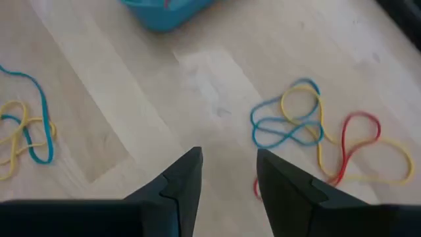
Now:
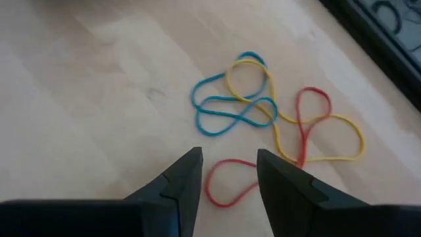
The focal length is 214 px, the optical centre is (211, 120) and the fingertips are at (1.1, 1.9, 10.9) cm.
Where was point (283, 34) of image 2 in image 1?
[343, 59]
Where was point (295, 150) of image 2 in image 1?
[335, 167]
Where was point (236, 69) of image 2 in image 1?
[291, 94]
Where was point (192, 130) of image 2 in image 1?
[248, 143]
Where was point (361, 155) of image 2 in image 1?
[407, 180]
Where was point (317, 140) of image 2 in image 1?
[360, 161]
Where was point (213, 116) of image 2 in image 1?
[266, 133]
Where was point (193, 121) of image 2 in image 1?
[249, 136]
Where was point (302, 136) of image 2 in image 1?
[344, 156]
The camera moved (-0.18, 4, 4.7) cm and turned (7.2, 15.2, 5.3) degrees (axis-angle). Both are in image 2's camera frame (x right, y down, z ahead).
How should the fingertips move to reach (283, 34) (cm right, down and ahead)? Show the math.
In image 1: (343, 59)
Lens distortion: small
Without the rotation = (343, 59) rotated by (-7.2, -15.2, -5.3) degrees = (268, 84)
Parallax in y = 84 - 34 = 50 px
Pixels from centre = 84 - 120 = -36 px
Depth = (focal length * move down - pixels from centre * move ahead) / parallax = (214 * 4 - (-36) * 4.7) / 50 = (856 - (-169.2)) / 50 = 1025.2 / 50 = 20.5 cm
Right of the camera ≈ 7.0 cm
Down from the camera ≈ -8.3 cm
From the fingertips = (right, down, depth) - fingertips = (7.0, -8.3, 20.5) - (1.1, 1.9, 10.9) = (5.9, -10.2, 9.6) cm
Between the fingers? no
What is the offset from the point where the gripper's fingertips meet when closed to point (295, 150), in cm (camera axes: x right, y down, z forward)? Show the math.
In image 1: (335, 167)
Lens distortion: small
Without the rotation = (335, 167) rotated by (-7.2, -15.2, -5.3) degrees = (275, 181)
Parallax in y = 181 - 150 = 31 px
Pixels from centre = 181 - 120 = 61 px
Depth = (focal length * move down - pixels from centre * move ahead) / parallax = (214 * 4 - 61 * 4.7) / 31 = (856 - 286.7) / 31 = 569.3 / 31 = 18.4 cm
Right of the camera = (x - centre x) * depth / focal length = (295 - 211) * 18.4 / 214 = 7.2 cm
Down from the camera = (y - centre y) * depth / focal length = (150 - 120) * 18.4 / 214 = 2.6 cm
From the fingertips = (right, down, depth) - fingertips = (7.2, 2.6, 18.4) - (1.1, 1.9, 10.9) = (6.1, 0.7, 7.5) cm
Between the fingers? no
